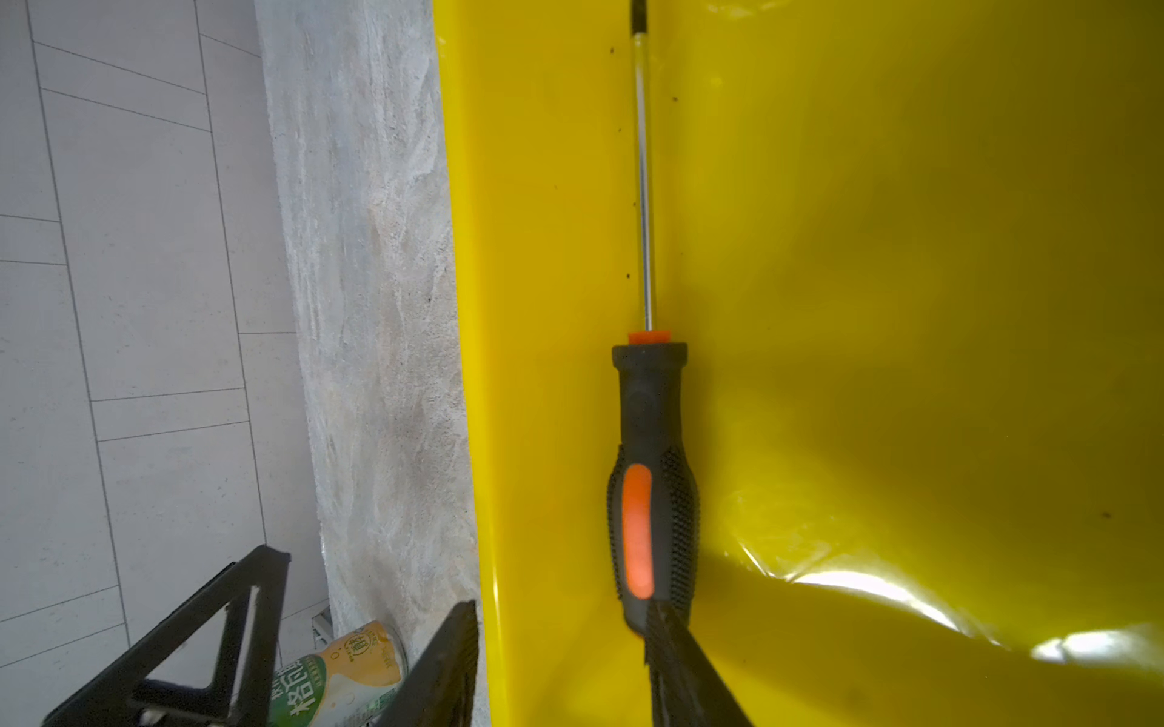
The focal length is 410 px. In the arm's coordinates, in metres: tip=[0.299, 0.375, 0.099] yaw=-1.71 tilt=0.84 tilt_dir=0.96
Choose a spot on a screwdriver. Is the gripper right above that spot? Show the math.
Screwdriver: at (652, 479)
Going straight down, the gripper lands at: (655, 547)
Error right in the image ≈ -0.003 m
Error up in the image ≈ 0.019 m
Image right, in the arm's axes = (cos(yaw), sin(yaw)) = (cos(-1.71), sin(-1.71)) = (-0.139, -0.990)
Image up, in the arm's axes = (-sin(yaw), cos(yaw)) = (0.990, -0.139)
Move = error right × image right + error up × image up = -0.003 × (-0.139, -0.990) + 0.019 × (0.990, -0.139) = (0.019, 0.000) m
Goal = tip + move = (0.299, 0.375) + (0.019, 0.000) = (0.318, 0.375) m
Length of the move = √(0.019² + 0.000²) = 0.019 m
Lined up (within 0.02 m)? 0.019 < 0.02, so yes
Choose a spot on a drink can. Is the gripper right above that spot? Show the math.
Drink can: at (340, 673)
Going straight down, the gripper lands at: (655, 547)
Error right in the image ≈ -0.277 m
Error up in the image ≈ -0.195 m
Image right, in the arm's axes = (cos(yaw), sin(yaw)) = (cos(-1.71), sin(-1.71)) = (-0.139, -0.990)
Image up, in the arm's axes = (-sin(yaw), cos(yaw)) = (0.990, -0.139)
Move = error right × image right + error up × image up = -0.277 × (-0.139, -0.990) + (-0.195) × (0.990, -0.139) = (-0.155, 0.301) m
Goal = tip + move = (0.299, 0.375) + (-0.155, 0.301) = (0.144, 0.676) m
Length of the move = √((-0.155)² + 0.301²) = 0.339 m
Lined up (within 0.02 m)? 0.339 ≥ 0.02, so no
